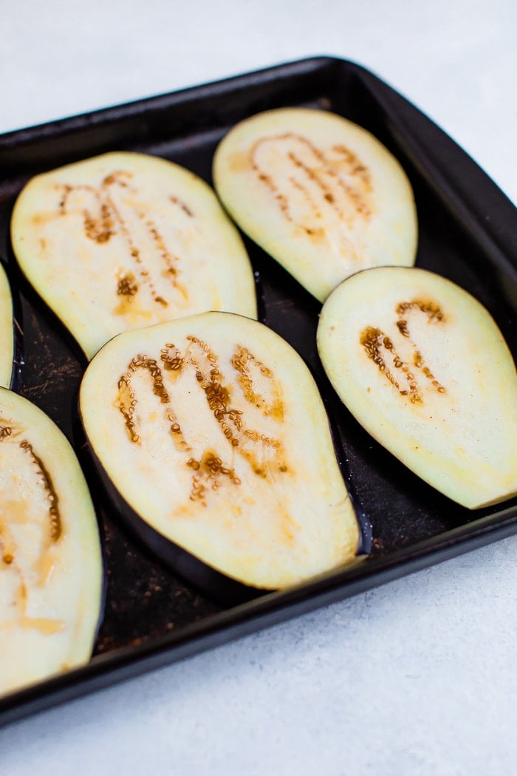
1. How distant is the sliced eggplant half at (219, 452) from the point at (513, 181)? Reply in plain English.
26 cm
2. Could you work out the distance between the point at (71, 253) and the point at (361, 358)? Reply in plain English.
It comes to 15 cm.
3. depth of the sliced eggplant half at (219, 452)
Reply in plain English.
About 47 cm.
4. So how far away from us is the point at (513, 181) in this picture? Reply in plain English.
Approximately 62 cm.
5. How far is the point at (326, 123) from me, looking through this camera? Reply in plain English.
I'd estimate 60 cm.
6. The point at (71, 253): more than 34 cm from the lens or not?
yes
7. Estimate the camera's range to the point at (361, 358). Reply in plain English.
Looks like 51 cm.
